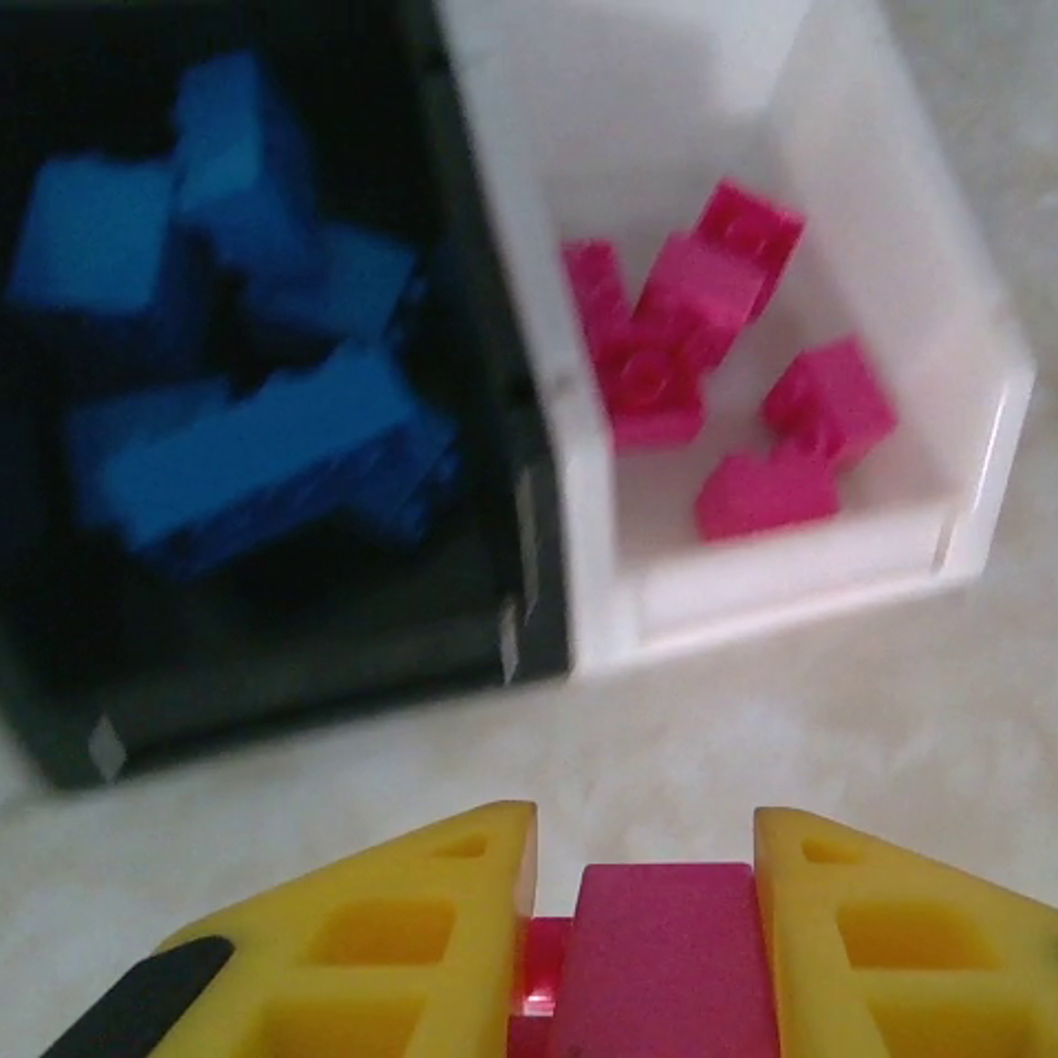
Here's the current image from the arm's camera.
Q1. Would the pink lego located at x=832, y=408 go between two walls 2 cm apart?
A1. no

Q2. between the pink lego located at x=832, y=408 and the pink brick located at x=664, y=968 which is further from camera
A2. The pink lego is deeper.

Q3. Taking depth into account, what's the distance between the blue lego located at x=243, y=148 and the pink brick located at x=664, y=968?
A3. My estimate is 20.7 cm.

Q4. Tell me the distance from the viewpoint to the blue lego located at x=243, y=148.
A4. Roughly 20.3 cm from the viewpoint.

